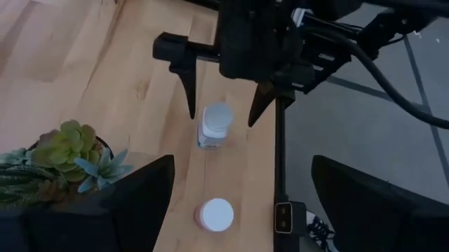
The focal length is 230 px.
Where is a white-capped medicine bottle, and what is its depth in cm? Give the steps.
Location: (217, 119)
Endpoints: (201, 121), (227, 130)
Size in pixels = sqrt((227 - 201)^2 + (130 - 121)^2) = 28 px
Real size ≈ 4.1 cm
Distance from the camera = focal length * real size / size in pixels = 230 * 4.1 / 28 = 33.7 cm
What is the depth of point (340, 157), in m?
1.476
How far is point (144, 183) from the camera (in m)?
0.075
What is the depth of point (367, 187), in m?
0.072
